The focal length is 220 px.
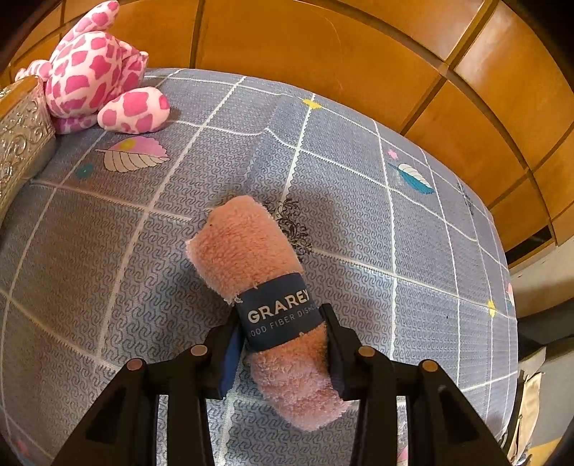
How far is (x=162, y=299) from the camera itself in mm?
110

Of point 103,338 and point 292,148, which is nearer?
point 103,338

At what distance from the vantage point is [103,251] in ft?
0.354

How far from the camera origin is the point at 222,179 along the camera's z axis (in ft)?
0.515

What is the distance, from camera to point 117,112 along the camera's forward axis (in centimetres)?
12.1

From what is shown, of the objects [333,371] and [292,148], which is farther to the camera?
[292,148]

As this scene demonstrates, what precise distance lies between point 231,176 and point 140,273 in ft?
0.318

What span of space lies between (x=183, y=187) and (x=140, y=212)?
36 mm

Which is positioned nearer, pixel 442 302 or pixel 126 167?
pixel 126 167

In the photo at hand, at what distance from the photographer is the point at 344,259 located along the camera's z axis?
0.157m

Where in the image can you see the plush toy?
[93, 72]

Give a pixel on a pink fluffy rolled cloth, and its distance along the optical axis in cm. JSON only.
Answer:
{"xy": [248, 247], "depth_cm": 10.1}

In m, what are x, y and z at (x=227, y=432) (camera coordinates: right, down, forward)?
(-0.030, 0.099, 0.086)

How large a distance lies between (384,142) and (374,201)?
0.137m

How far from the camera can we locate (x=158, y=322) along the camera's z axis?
0.103m

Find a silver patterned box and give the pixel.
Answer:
[21,132]

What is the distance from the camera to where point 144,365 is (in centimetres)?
6.2

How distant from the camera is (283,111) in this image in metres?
0.220

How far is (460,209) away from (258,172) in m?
0.324

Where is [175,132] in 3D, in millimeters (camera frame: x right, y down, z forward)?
(-99, -109, 166)
